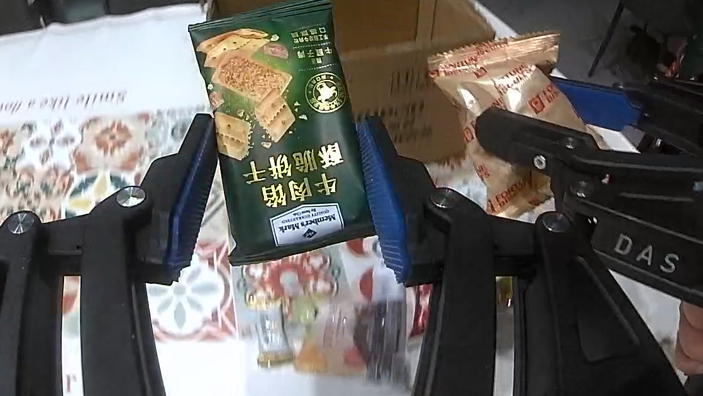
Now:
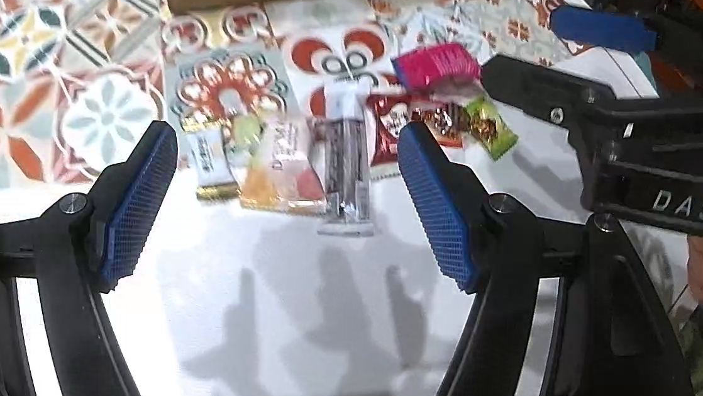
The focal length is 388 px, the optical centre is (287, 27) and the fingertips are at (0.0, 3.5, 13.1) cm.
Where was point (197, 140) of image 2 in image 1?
[259, 315]
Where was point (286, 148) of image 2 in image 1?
[336, 327]
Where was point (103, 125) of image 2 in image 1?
[175, 296]
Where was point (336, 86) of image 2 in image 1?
[383, 270]
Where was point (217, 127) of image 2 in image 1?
[277, 305]
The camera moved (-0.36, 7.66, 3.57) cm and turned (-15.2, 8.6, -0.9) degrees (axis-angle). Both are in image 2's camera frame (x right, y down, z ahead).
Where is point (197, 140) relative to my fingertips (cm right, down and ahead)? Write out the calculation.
Same point in image 1: (259, 315)
Lens distortion: too large to triangulate
Estimated depth ≈ 23.9 cm
Right of the camera ≈ -5.8 cm
Down from the camera ≈ 7.3 cm
Offset = (right, down, depth) - fingertips = (-5.8, 7.3, 23.9) - (0.0, 3.5, 13.1) = (-5.8, 3.8, 10.8) cm
Between the fingers? no
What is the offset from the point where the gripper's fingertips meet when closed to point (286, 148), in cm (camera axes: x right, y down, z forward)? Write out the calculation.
Same point in image 1: (336, 327)
Lens distortion: too large to triangulate
Estimated depth ≈ 21.8 cm
Right of the camera ≈ 0.0 cm
Down from the camera ≈ 7.0 cm
Offset = (right, down, depth) - fingertips = (0.0, 7.0, 21.8) - (0.0, 3.5, 13.1) = (0.0, 3.5, 8.7) cm
Between the fingers? no
